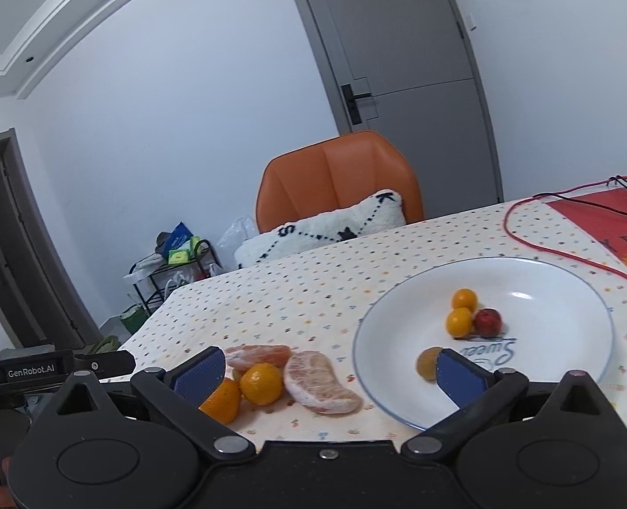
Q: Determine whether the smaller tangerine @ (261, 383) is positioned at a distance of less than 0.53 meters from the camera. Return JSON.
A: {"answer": true}
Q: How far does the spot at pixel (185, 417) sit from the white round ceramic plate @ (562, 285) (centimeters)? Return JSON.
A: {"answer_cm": 29.4}
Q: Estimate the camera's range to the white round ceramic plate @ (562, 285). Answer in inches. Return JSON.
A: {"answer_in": 8.9}
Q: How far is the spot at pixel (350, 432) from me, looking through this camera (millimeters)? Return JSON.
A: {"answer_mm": 214}
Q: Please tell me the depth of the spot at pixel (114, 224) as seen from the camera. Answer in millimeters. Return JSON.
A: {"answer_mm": 2159}
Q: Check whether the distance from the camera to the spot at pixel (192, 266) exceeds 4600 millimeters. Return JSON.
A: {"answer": false}
